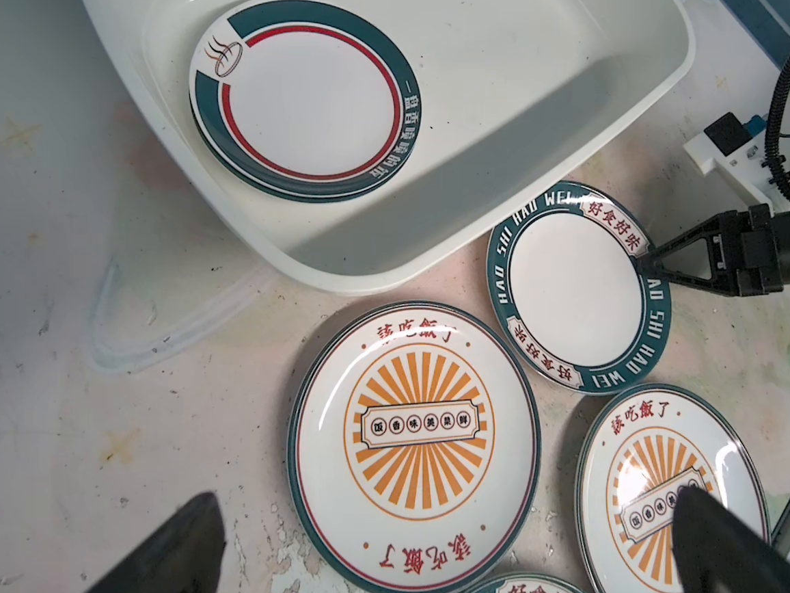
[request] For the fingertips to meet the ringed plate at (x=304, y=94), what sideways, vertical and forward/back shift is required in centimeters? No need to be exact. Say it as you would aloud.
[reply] Left: twelve centimetres, up: one centimetre, forward: thirty-two centimetres
